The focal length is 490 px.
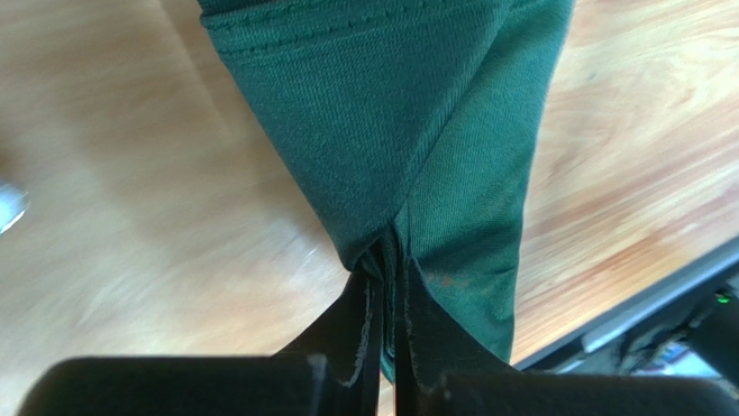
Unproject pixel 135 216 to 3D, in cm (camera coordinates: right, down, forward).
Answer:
(-5.6, 0.2, 11.9)

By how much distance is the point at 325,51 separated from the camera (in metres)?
0.109

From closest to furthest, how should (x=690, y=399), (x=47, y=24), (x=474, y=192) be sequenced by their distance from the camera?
(x=690, y=399), (x=47, y=24), (x=474, y=192)

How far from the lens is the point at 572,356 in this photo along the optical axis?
1.133ft

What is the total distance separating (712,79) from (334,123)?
19.1 centimetres

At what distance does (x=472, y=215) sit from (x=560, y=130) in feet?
0.166

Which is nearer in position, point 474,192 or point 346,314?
point 346,314

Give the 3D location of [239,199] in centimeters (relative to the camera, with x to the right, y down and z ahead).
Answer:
(-3.4, -0.2, 13.0)

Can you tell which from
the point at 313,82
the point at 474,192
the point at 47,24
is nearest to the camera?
the point at 47,24

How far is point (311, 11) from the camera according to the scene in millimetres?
103

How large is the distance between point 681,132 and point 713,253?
20.8 centimetres

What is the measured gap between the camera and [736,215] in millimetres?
343

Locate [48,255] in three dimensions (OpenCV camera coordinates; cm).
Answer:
(-7.4, 1.1, 11.4)

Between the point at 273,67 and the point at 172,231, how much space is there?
0.167 ft

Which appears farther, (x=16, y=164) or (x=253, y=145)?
(x=253, y=145)

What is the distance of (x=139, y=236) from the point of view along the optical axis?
0.402ft

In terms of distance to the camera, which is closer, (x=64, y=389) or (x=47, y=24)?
(x=64, y=389)

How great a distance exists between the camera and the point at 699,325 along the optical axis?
398 mm

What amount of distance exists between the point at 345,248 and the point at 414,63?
52 mm

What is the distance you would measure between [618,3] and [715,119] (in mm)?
128

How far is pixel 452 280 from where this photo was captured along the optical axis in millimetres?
178

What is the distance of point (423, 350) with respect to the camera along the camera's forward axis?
0.254 feet

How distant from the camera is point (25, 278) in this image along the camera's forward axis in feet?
0.378
